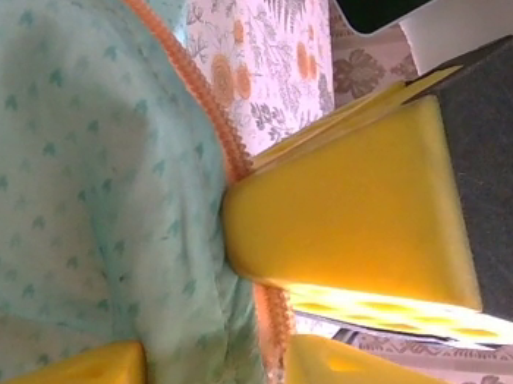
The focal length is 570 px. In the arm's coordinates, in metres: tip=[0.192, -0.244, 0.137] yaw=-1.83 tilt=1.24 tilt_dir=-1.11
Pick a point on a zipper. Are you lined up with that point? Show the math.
Zipper: at (271, 305)
Going straight down, the gripper lands at: (218, 365)
Error right in the image: about 0.011 m
Error up in the image: about 0.009 m
Image right, in the arm's axes = (cos(yaw), sin(yaw)) = (cos(-1.83), sin(-1.83)) = (-0.256, -0.967)
Image up, in the arm's axes = (-sin(yaw), cos(yaw)) = (0.967, -0.256)
Move = error right * image right + error up * image up = 0.011 * (-0.256, -0.967) + 0.009 * (0.967, -0.256) = (0.006, -0.013) m
Target = tip + move = (0.192, -0.244) + (0.006, -0.013) = (0.198, -0.257) m
Length of the move = sqrt(0.006^2 + (-0.013)^2) = 0.014 m
Lined up (within 0.02 m)? 0.014 < 0.02, so yes
